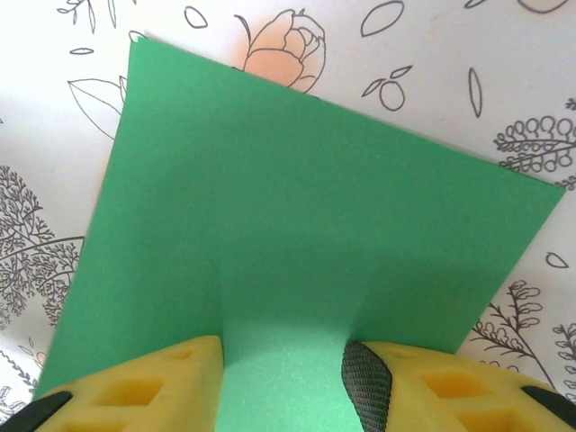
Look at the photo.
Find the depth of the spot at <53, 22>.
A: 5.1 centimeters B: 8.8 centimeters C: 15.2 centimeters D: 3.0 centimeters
B
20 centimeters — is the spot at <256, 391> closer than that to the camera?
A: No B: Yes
B
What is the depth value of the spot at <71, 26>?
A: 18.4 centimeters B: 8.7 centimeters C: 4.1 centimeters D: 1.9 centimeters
B
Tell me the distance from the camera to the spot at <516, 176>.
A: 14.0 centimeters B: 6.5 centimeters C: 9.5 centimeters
B
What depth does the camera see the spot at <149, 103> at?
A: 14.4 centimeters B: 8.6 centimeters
B
